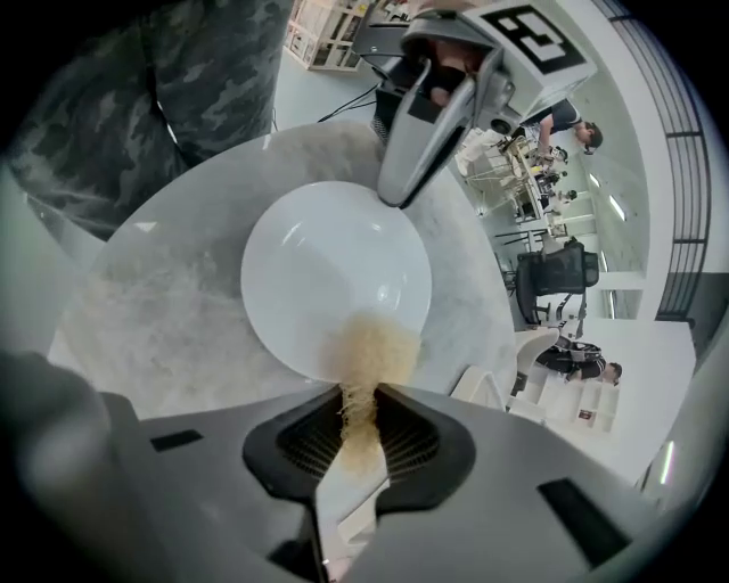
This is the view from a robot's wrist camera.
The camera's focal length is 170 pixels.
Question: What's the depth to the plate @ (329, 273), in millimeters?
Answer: The depth is 131 mm.

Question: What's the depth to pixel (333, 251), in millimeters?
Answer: The depth is 134 mm.

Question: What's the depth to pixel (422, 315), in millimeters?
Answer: The depth is 167 mm.

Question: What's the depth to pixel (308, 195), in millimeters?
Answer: The depth is 130 mm.

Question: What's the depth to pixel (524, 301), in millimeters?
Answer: The depth is 1253 mm.

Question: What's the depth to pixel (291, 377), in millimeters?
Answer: The depth is 112 mm.

